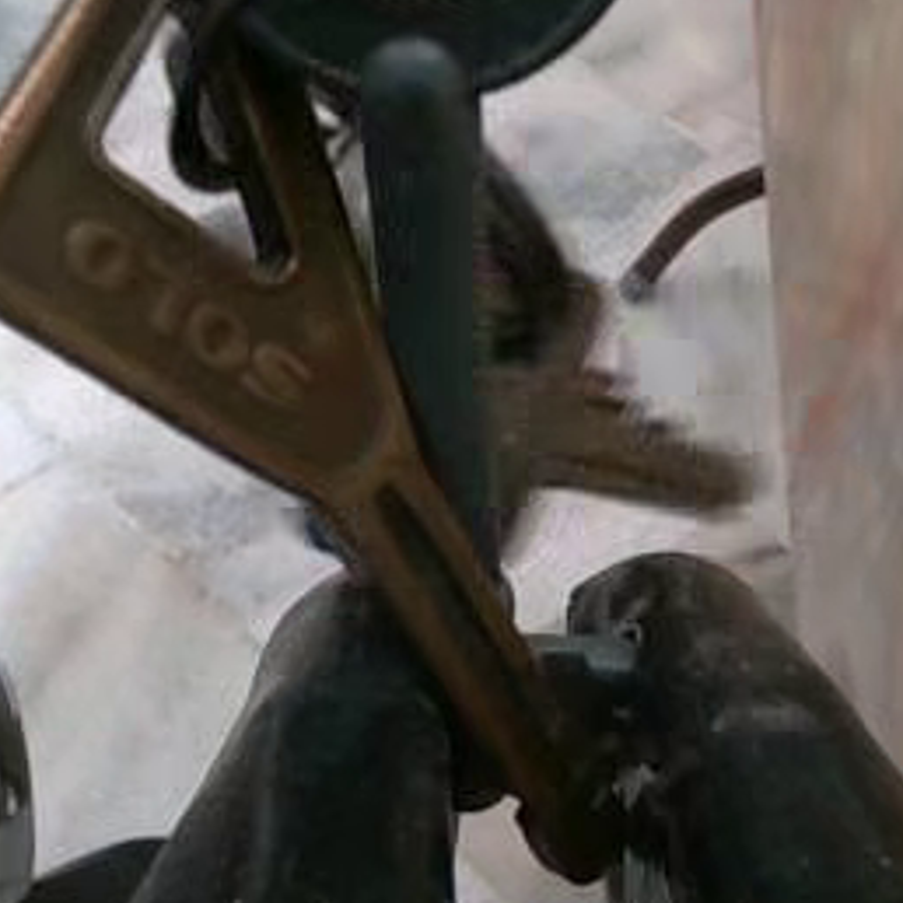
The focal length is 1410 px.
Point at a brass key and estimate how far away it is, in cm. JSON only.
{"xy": [250, 355], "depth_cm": 7.4}
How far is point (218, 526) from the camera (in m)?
0.931
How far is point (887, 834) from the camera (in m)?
0.065
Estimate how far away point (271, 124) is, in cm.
7.6
